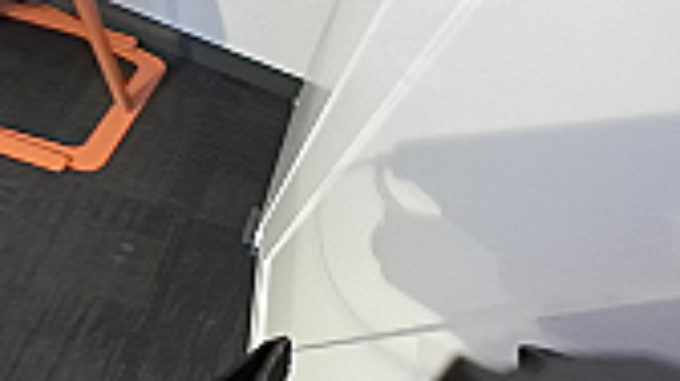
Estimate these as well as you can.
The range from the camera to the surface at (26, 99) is thirty-six inches.
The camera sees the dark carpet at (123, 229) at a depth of thirty-four inches.
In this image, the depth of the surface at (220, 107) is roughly forty-four inches.
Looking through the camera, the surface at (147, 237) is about thirty-five inches away.
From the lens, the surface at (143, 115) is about forty inches away.
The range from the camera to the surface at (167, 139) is forty inches.
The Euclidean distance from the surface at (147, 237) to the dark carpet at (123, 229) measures two inches.
